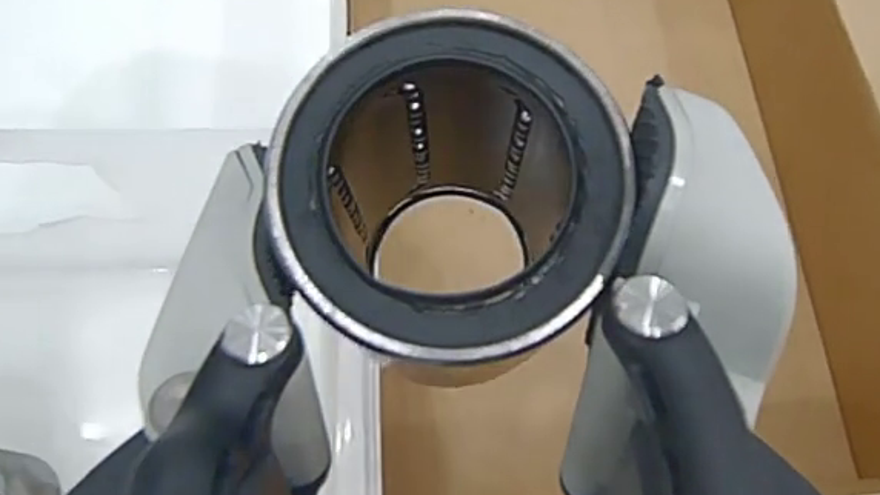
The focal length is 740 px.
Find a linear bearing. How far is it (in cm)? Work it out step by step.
Pixel: (451, 318)
Endpoints: (265, 188), (633, 188)
Apparent span = 633 - 265 = 368 px
Real span ≈ 5.3 cm
Distance from the camera = focal length × real span / apparent span = 740 × 5.3 / 368 = 10.7 cm
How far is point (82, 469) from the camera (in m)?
0.257
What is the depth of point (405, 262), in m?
0.306
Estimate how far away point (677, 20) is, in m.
0.385
